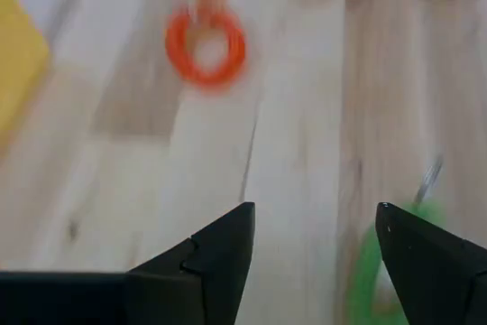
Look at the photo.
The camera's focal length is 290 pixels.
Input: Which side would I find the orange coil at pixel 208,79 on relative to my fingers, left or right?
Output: Left, no doubt.
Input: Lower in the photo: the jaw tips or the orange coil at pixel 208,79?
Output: The jaw tips are lower in the photo.
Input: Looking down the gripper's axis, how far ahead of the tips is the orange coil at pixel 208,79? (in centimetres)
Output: 7.2 cm from the fingertips.
